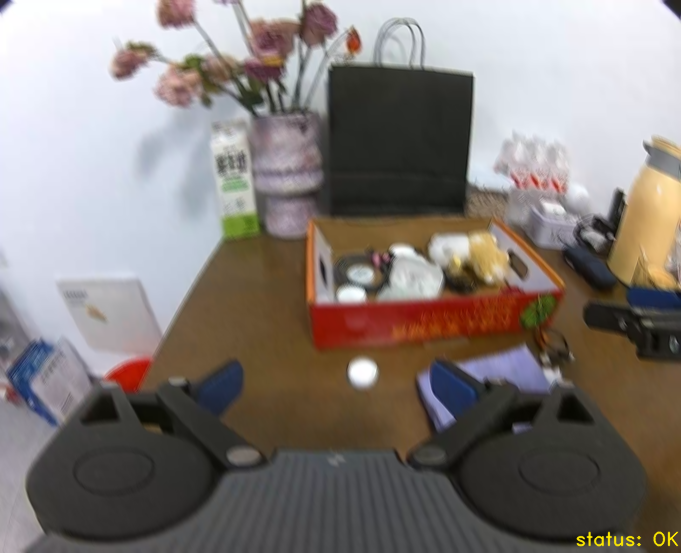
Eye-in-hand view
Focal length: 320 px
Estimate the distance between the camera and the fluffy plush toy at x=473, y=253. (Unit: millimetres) 463 mm
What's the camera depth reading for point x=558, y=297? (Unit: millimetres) 334 mm
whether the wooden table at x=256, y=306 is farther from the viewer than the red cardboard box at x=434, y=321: Yep
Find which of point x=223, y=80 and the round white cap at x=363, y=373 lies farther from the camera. Point x=223, y=80
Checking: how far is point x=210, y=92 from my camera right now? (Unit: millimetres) 403 mm
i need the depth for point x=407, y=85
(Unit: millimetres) 444 mm
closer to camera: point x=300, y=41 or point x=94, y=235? Point x=300, y=41
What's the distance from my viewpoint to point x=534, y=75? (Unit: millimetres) 477 mm
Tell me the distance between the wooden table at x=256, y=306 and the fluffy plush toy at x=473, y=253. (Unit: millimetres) 335 mm
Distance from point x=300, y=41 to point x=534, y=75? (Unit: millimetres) 503 mm
